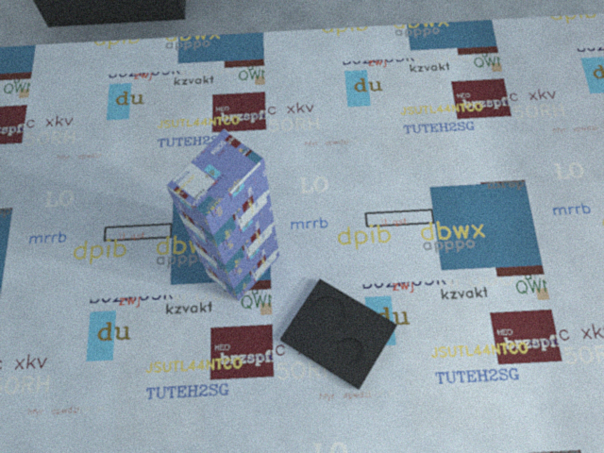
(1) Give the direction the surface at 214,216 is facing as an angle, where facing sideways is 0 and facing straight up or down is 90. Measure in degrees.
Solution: 1
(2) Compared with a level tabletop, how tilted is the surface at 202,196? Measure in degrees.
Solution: 0
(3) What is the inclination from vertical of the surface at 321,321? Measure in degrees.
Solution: 90
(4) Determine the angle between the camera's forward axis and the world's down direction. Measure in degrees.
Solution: 24
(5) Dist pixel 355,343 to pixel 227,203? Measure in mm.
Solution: 259
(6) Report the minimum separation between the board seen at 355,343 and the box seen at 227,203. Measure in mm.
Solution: 58
